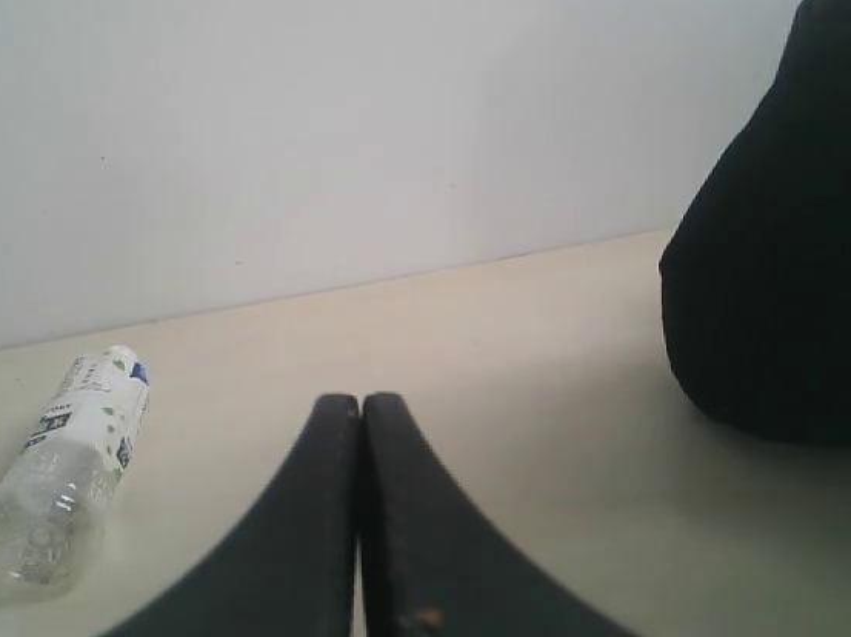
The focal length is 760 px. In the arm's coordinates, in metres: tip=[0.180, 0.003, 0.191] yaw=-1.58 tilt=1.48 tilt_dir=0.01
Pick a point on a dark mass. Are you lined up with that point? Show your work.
Dark mass: at (773, 236)
Where the gripper would land if lowered vertically: below the image
Error right in the image ≈ 0.167 m
Error up in the image ≈ 0.208 m
Image right, in the arm's axes = (cos(yaw), sin(yaw)) = (cos(-1.58), sin(-1.58)) = (-0.009, -1.000)
Image up, in the arm's axes = (-sin(yaw), cos(yaw)) = (1.000, -0.009)
Move = error right · image right + error up · image up = 0.167 · (-0.009, -1.000) + 0.208 · (1.000, -0.009) = (0.206, -0.169) m
Target = tip + move = (0.180, 0.003) + (0.206, -0.169) = (0.386, -0.166) m
Distance to move = √(0.206² + (-0.169)²) = 0.266 m
Lined up (within 0.02 m)? 0.266 ≥ 0.02, so no
